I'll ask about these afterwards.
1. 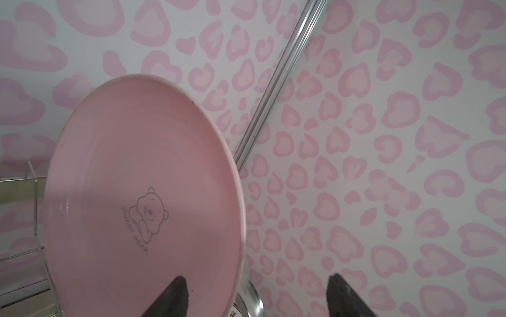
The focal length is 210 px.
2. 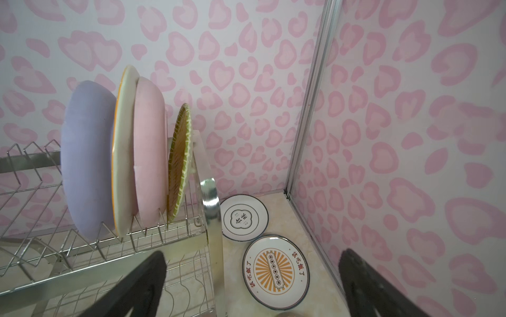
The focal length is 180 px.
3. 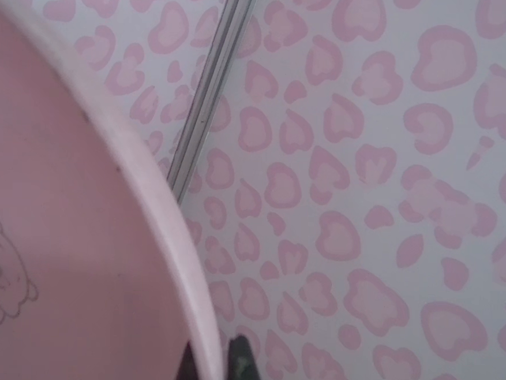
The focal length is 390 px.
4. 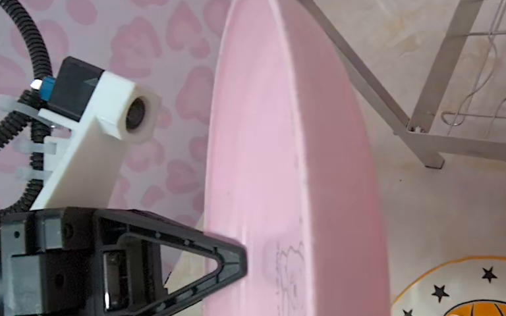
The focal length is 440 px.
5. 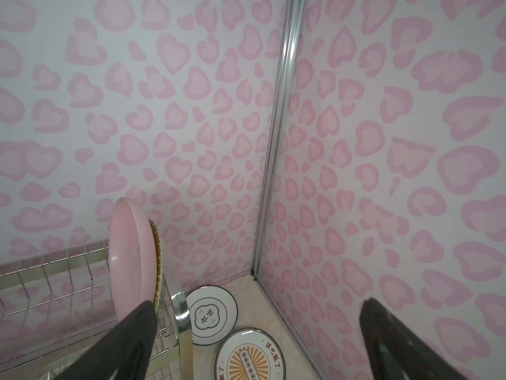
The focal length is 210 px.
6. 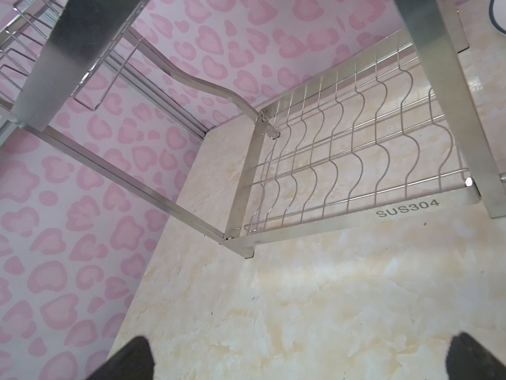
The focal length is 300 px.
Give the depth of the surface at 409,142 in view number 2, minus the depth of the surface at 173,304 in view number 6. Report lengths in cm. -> -28.3 cm.
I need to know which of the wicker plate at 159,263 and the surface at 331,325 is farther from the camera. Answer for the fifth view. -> The surface at 331,325.
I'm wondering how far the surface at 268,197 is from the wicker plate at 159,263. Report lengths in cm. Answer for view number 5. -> Roughly 50.4 cm.
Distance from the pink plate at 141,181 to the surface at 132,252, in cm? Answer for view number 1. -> Roughly 6.1 cm.
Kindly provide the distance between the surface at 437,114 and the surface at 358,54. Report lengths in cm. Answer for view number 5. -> Roughly 19.8 cm.
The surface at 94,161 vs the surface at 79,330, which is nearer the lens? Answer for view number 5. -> The surface at 94,161.
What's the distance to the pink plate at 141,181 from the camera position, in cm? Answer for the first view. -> Roughly 17.6 cm.
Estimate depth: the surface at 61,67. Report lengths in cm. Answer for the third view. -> Roughly 5.9 cm.
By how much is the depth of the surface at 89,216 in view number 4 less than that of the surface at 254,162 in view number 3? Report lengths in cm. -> 40.0 cm.
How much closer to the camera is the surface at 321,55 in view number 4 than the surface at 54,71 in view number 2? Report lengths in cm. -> 30.9 cm.
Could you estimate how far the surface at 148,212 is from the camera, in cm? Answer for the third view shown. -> Roughly 6.3 cm.
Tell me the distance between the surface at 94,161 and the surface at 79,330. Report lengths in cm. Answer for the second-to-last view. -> Roughly 50.6 cm.
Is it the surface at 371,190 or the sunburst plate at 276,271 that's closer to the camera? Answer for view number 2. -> The surface at 371,190.
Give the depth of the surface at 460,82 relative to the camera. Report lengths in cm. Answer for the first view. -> Roughly 38.6 cm.
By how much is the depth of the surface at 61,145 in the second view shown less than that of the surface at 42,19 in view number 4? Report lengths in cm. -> 52.1 cm.
